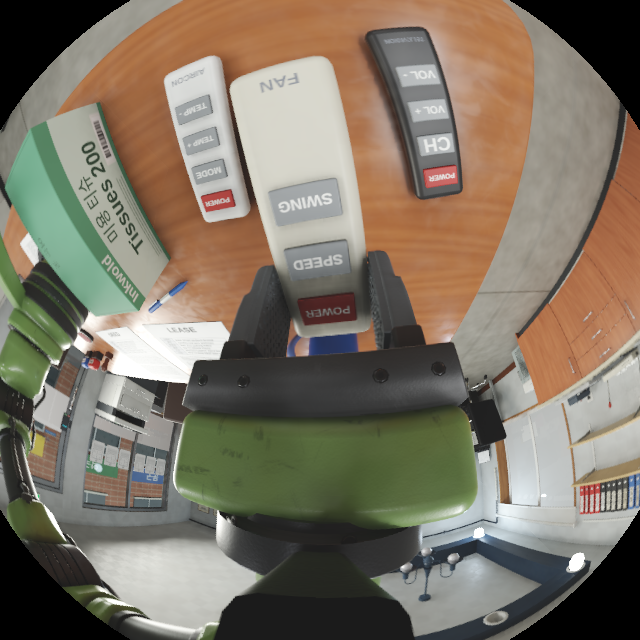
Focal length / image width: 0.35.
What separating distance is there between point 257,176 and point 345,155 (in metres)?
0.041

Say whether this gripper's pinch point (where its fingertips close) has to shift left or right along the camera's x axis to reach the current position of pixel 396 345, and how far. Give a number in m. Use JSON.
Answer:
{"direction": "right", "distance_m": 0.023}

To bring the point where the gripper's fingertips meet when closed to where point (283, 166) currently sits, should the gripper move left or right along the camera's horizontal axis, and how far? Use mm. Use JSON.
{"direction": "left", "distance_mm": 19}

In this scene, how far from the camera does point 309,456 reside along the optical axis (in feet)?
0.165

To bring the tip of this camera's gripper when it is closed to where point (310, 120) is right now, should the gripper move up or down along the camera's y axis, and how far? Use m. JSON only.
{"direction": "up", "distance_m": 0.063}

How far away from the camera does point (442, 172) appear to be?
0.140 metres

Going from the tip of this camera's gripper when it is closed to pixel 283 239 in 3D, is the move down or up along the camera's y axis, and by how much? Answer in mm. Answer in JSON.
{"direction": "up", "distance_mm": 18}

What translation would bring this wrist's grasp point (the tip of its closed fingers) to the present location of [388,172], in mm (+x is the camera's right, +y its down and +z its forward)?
(58, -111, 35)

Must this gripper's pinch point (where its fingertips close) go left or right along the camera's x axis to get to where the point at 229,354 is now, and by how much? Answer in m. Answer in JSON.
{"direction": "left", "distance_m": 0.039}

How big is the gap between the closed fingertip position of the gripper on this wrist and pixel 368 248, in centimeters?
13.1

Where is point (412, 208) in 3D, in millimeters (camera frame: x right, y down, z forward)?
(92, -111, 192)

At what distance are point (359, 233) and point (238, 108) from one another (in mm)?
87

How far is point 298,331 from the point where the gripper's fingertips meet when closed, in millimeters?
36

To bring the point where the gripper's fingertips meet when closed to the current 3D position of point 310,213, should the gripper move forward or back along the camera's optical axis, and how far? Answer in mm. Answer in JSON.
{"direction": "back", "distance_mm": 36}

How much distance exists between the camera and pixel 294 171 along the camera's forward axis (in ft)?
0.276

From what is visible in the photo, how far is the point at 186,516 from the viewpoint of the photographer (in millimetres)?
2499

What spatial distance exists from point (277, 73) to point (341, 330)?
0.145 metres

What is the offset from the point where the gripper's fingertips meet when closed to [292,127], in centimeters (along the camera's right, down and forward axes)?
(-1.5, -6.1, -5.8)

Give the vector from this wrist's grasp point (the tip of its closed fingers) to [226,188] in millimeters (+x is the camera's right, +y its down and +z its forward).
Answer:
(-85, -94, 32)

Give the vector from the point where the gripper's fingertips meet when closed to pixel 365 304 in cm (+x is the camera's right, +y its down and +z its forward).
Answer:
(2.3, 1.3, -0.4)
